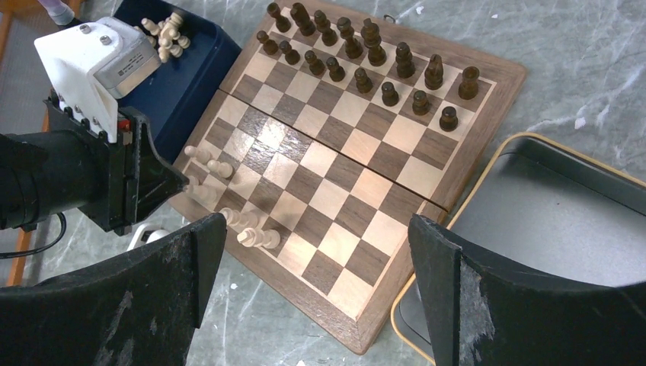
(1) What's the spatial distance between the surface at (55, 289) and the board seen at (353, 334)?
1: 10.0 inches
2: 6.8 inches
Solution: 1: 10.0 inches
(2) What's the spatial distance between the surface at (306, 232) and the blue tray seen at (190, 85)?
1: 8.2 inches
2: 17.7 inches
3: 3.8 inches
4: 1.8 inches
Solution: 1: 8.2 inches
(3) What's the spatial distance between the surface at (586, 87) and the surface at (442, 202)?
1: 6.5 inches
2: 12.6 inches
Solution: 1: 6.5 inches
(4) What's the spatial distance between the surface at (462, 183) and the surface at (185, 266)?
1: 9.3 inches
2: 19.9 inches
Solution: 1: 9.3 inches
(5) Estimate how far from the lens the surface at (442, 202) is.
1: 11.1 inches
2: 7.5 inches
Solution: 1: 11.1 inches
